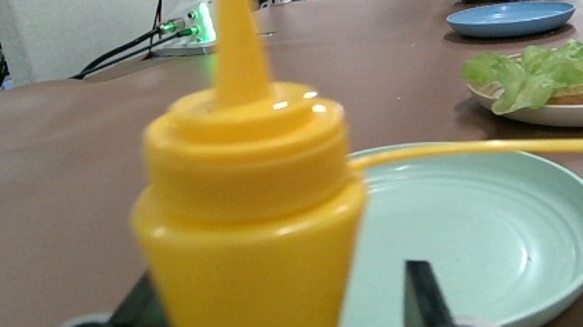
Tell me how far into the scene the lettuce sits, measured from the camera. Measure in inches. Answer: approx. 18.4in
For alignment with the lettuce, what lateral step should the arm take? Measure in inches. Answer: right 7.4in
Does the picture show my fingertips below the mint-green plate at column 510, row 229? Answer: yes
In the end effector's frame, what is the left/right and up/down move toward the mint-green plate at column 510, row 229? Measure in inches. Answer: right 4.5in and down 1.5in
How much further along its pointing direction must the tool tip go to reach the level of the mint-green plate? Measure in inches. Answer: approx. 5.4in
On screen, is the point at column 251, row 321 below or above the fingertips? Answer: below
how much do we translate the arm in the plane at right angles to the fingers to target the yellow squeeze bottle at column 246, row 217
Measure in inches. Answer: left 0.2in and up 1.8in
